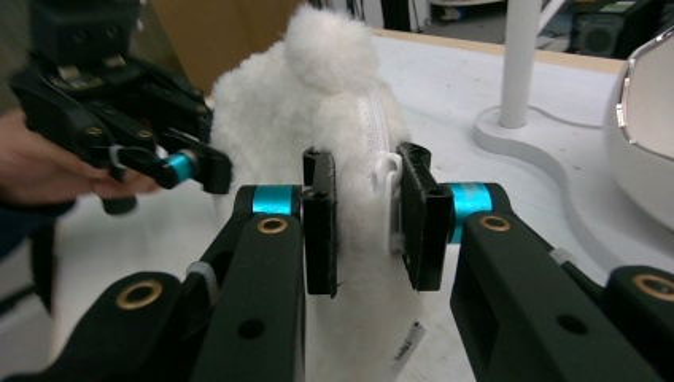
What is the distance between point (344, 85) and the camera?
0.116 metres

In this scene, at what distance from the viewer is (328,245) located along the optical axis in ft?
0.298

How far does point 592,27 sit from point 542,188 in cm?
139.0

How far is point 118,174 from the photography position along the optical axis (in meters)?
0.215

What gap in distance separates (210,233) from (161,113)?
10.3 centimetres

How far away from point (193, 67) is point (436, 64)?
50.47 inches

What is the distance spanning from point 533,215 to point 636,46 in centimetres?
152.8

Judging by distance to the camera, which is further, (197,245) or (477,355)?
(197,245)

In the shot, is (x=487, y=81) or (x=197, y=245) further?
(x=487, y=81)

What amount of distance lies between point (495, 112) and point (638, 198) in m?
0.153

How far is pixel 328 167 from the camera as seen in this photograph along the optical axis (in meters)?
0.100

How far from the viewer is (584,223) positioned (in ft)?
0.633

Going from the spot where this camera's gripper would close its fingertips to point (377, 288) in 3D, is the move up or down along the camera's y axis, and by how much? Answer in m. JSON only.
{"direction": "down", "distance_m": 0.023}

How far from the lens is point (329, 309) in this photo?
0.357 ft

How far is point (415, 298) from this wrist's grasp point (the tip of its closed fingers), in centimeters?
3.4

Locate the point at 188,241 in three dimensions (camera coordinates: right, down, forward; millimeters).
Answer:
(-120, 41, 280)

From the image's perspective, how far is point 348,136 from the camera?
0.345 ft

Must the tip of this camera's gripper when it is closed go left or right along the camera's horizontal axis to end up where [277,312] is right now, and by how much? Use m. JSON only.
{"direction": "left", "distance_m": 0.018}

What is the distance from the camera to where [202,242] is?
273 millimetres

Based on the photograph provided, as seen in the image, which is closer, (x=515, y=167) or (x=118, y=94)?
(x=118, y=94)

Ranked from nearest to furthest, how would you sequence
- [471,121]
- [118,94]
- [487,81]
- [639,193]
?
[639,193], [118,94], [471,121], [487,81]

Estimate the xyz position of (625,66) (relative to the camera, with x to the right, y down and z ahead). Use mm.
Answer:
(142, -61, 168)

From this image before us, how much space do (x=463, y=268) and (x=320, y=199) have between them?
0.037 m

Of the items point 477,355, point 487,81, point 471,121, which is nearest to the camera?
point 477,355

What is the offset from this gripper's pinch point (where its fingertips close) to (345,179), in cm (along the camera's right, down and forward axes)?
(-0.6, -1.0, -1.1)

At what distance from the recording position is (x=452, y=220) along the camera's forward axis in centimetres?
8.8

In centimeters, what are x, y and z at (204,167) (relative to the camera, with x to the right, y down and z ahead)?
(-7.0, -1.2, 18.4)
